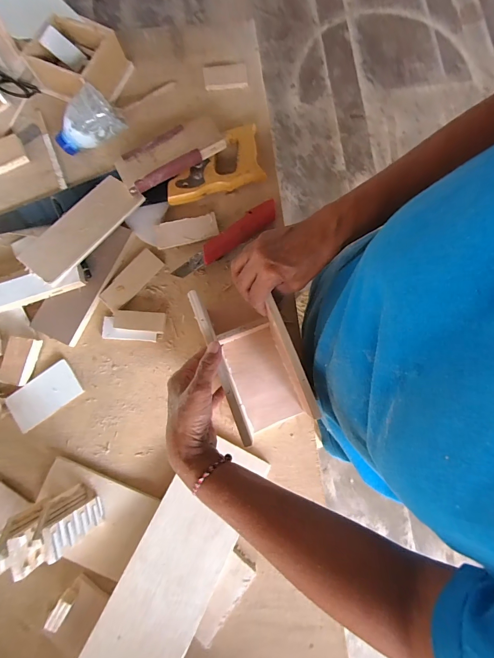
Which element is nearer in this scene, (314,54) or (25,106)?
(25,106)

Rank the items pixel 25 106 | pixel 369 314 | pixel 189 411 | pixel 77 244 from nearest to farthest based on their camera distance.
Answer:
1. pixel 369 314
2. pixel 189 411
3. pixel 77 244
4. pixel 25 106

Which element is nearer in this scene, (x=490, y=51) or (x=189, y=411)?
(x=189, y=411)

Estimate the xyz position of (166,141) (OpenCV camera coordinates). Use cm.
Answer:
(-11.2, -26.3, 44.7)

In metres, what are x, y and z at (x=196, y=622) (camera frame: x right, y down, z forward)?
(-0.055, 0.319, 0.346)

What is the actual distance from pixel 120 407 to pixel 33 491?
0.14 m

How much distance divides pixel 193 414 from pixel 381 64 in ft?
5.64

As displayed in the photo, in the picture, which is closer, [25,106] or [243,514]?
[243,514]

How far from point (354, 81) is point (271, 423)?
5.199 ft

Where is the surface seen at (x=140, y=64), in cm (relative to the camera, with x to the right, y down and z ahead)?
(-16.9, -42.2, 50.9)

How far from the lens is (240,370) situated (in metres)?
0.41

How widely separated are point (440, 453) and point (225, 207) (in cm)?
39.9

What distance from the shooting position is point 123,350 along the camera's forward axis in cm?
42.9

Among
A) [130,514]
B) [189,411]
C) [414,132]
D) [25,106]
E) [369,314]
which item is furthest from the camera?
[414,132]

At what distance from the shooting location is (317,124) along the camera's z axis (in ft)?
4.44

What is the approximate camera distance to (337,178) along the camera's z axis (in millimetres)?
1302

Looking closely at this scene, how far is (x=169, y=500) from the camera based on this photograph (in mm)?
380

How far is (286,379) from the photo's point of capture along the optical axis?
0.41 m

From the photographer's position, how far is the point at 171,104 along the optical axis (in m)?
0.49

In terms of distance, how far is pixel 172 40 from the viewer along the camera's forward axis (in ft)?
1.71

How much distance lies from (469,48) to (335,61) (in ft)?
1.89

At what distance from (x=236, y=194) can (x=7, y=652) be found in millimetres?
628

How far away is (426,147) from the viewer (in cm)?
29.3
